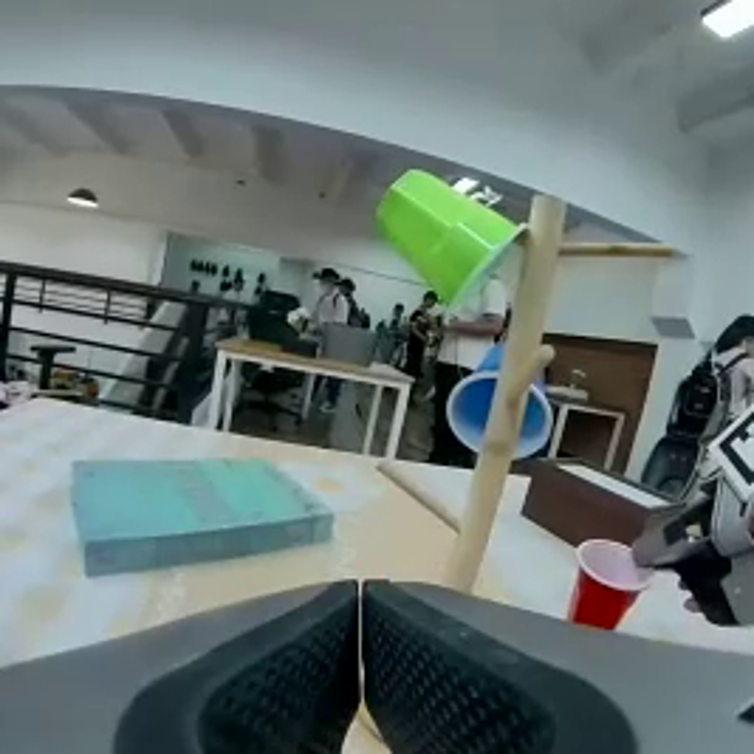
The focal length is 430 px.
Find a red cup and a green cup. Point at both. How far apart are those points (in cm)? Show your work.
Red cup: pixel (611, 580), depth ≈ 35.3 cm
Green cup: pixel (447, 232), depth ≈ 23.5 cm
Offset in the image plane ≈ 34.0 cm
Depth offset = 35.3 − 23.5 = 11.8 cm
Total distance = √(offset in the image plane² + depth offset²) = √(34.0² + 11.8²) = 36.0 cm
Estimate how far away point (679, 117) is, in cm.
293.3
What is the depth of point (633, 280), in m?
3.84
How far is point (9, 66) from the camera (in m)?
2.11
